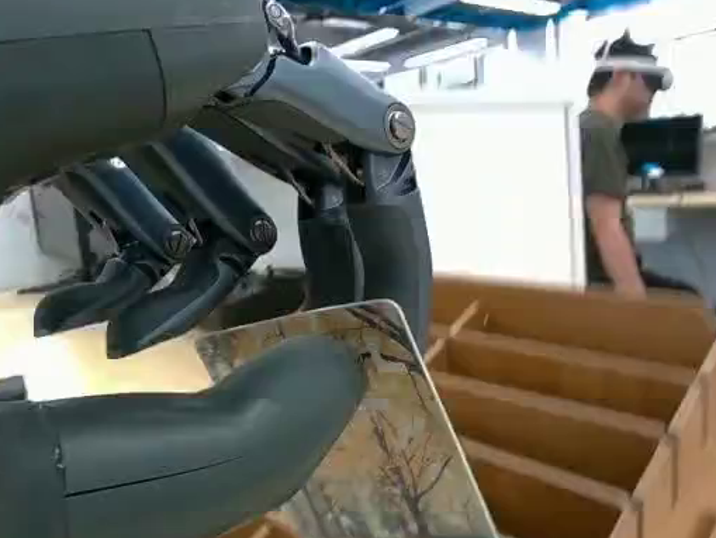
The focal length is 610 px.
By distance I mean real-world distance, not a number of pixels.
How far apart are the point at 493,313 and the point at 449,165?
190mm

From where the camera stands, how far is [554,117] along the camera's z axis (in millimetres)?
477

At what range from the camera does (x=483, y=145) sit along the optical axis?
17.38 inches

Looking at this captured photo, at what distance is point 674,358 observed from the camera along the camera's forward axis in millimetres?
202

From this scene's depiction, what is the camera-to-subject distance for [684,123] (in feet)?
7.161

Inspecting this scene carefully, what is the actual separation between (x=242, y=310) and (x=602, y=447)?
64.9 centimetres

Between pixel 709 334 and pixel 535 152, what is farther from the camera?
pixel 535 152

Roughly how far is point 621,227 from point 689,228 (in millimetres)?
689

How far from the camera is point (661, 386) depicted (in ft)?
0.611

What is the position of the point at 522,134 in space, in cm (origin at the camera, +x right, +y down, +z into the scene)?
(12.6, -10.3, 46.1)

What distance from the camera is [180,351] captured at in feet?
2.394

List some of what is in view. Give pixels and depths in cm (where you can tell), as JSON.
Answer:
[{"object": "wooden slotted box", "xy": [601, 389], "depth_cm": 20.2}, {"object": "picture card", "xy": [397, 490]}]

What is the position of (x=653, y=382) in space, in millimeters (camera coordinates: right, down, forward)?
(93, 36, 188)

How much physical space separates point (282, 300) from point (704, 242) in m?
1.882

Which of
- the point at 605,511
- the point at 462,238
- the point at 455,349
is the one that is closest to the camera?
the point at 605,511

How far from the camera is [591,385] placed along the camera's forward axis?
0.206m

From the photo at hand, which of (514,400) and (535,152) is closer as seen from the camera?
(514,400)

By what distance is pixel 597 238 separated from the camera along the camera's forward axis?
1673 millimetres
